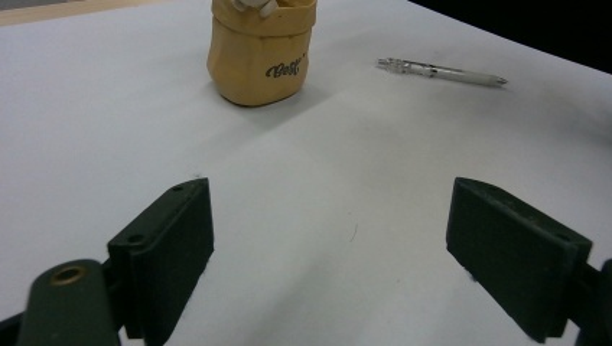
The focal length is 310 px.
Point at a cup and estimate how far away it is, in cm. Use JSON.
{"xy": [261, 65], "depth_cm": 23.2}
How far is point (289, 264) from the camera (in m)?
0.17
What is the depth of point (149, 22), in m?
0.35
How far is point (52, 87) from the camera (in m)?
0.24
